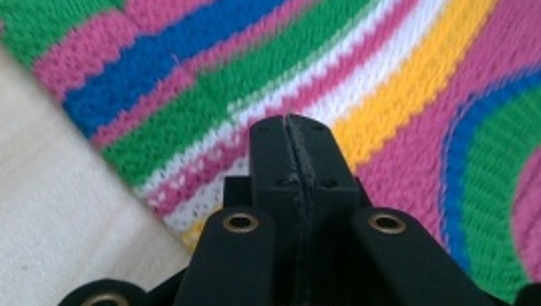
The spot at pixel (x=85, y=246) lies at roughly 10.6 centimetres from the camera.
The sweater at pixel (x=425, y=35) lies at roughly 13.6 centimetres from the camera.
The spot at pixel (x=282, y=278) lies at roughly 7.9 centimetres from the camera.
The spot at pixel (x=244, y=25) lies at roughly 12.2 centimetres from the camera.
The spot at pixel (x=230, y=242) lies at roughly 6.7 centimetres from the camera.
